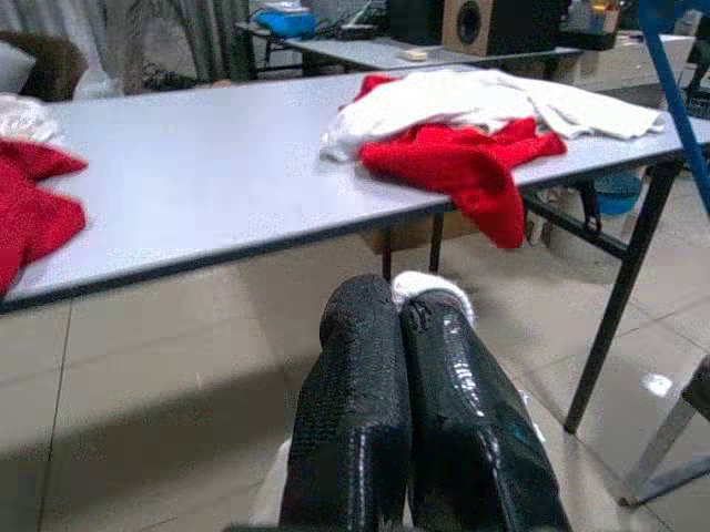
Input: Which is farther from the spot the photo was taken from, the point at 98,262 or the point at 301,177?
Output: The point at 301,177.
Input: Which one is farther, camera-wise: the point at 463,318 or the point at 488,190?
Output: The point at 488,190.
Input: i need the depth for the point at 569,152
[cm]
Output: Approx. 61.7cm.
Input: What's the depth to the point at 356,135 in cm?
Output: Approx. 55.8cm.
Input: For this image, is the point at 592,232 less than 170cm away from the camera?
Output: Yes.
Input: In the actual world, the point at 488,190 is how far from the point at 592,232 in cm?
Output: Approx. 55.0cm.
